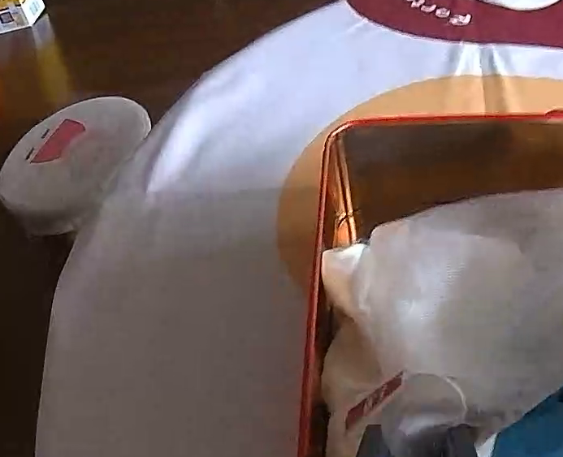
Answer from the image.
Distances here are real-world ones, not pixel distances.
- Now find how far the spot at pixel x=479, y=24 is from the spot at pixel x=326, y=118.
- about 150 mm
- please estimate depth for the spot at pixel x=251, y=455
- about 229 mm
- what is distance of the spot at pixel x=479, y=24 to the camera
- about 414 mm
- Between the spot at pixel x=6, y=403 and the spot at pixel x=32, y=76, what's the distance?
- about 992 mm
- What is the depth value of the spot at pixel x=32, y=76?
- about 1573 mm
- Can you tell how far the spot at pixel x=540, y=21 is from the camera?
- about 409 mm
- How far off is the spot at pixel x=6, y=403 from whoever took this picture?
- about 908 mm
- Compute the depth of the spot at pixel x=140, y=136 in camera coordinates.
- about 925 mm
